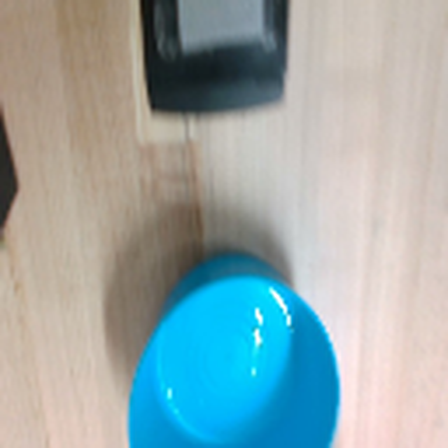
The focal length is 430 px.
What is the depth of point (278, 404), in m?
0.274
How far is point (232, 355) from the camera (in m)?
0.270
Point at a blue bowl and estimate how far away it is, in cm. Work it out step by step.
Pixel: (236, 358)
Opposite edges: (145, 351), (334, 351)
Span in pixels = 334 - 145 = 189 px
Actual span: about 10.8 cm
Depth = focal length * actual span / span in pixels = 430 * 10.8 / 189 = 24.6 cm
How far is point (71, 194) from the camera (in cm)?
23.4
